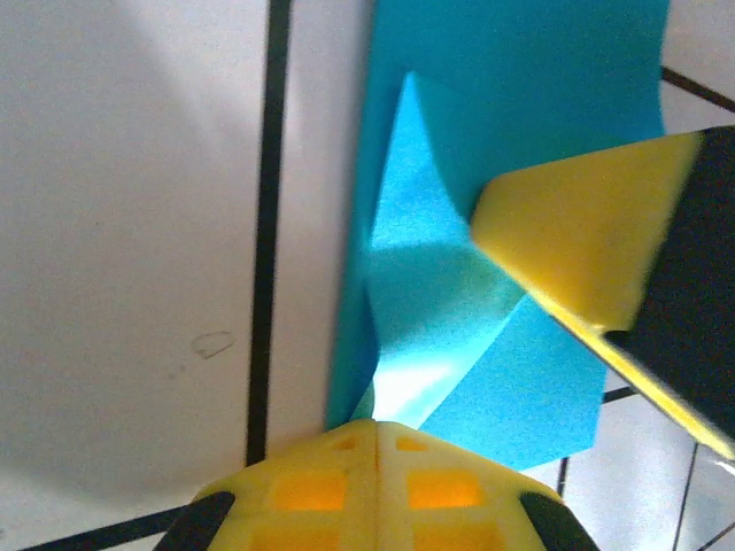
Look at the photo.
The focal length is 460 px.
1. Say the depth of the spot at pixel (240, 467).
3.2 inches
2. Of the spot at pixel (117, 134) and the spot at pixel (652, 33), which sits deeper in the scene?
the spot at pixel (652, 33)
3. Tell me the distance between the spot at pixel (240, 467) and the spot at pixel (677, 358).
2.9 inches
4. Measure the straight-line distance from the spot at pixel (117, 134) to the spot at pixel (26, 395).
1.5 inches
5. depth of the spot at pixel (362, 60)
3.1 inches
6. So how far away from us is the spot at pixel (677, 358) in this picture?
2.6 inches
